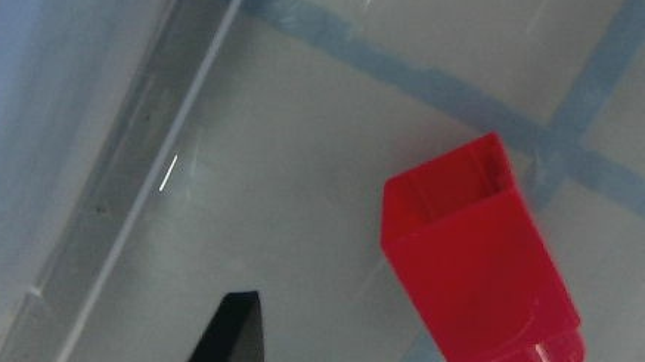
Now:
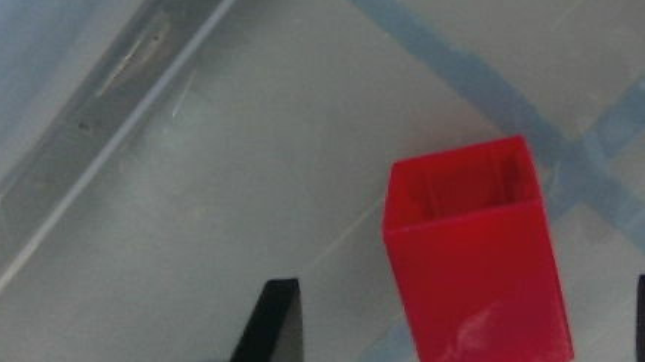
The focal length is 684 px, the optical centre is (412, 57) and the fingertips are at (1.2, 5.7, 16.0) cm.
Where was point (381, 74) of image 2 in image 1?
[356, 104]
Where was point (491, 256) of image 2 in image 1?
[482, 246]
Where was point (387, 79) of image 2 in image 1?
[362, 107]
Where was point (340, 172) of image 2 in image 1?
[339, 200]
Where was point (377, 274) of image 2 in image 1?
[393, 284]
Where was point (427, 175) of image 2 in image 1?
[417, 185]
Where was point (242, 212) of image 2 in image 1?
[260, 255]
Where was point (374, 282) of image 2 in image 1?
[396, 293]
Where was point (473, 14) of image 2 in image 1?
[423, 32]
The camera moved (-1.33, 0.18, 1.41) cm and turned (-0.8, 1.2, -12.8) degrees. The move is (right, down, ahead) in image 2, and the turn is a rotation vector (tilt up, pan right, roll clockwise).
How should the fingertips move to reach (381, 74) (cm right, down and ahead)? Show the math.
Match in image 1: (356, 104)
Lens distortion: small
Corrected for the turn = (356, 104) rotated by (0.8, -1.2, 12.8) degrees = (334, 79)
Disparity in x = 334 - 381 = -47 px
Pixels from centre = 334 - 412 = -78 px
Depth = (focal length * move right - pixels from centre * move ahead) / disparity = (684 * (-1.33) - (-78) * 1.41) / (-47) = (-909.72 - (-109.98)) / (-47) = -799.74 / (-47) = 17.0 cm
Right of the camera = (x - centre x) * depth / focal length = (381 - 412) * 17.0 / 684 = -0.8 cm
Down from the camera = (y - centre y) * depth / focal length = (74 - 57) * 17.0 / 684 = 0.4 cm
Offset = (right, down, depth) - fingertips = (-0.8, 0.4, 17.0) - (1.2, 5.7, 16.0) = (-2.0, -5.3, 1.0) cm
Between the fingers? no
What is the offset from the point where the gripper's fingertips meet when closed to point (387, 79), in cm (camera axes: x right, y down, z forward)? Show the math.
Match in image 1: (362, 107)
Lens distortion: small
Corrected for the turn = (362, 107) rotated by (0.8, -1.2, 12.8) degrees = (339, 84)
Disparity in x = 339 - 387 = -48 px
Pixels from centre = 339 - 412 = -73 px
Depth = (focal length * move right - pixels from centre * move ahead) / disparity = (684 * (-1.33) - (-73) * 1.41) / (-48) = (-909.72 - (-102.93)) / (-48) = -806.79 / (-48) = 16.8 cm
Right of the camera = (x - centre x) * depth / focal length = (387 - 412) * 16.8 / 684 = -0.6 cm
Down from the camera = (y - centre y) * depth / focal length = (79 - 57) * 16.8 / 684 = 0.5 cm
Offset = (right, down, depth) - fingertips = (-0.6, 0.5, 16.8) - (1.2, 5.7, 16.0) = (-1.8, -5.2, 0.8) cm
Between the fingers? no
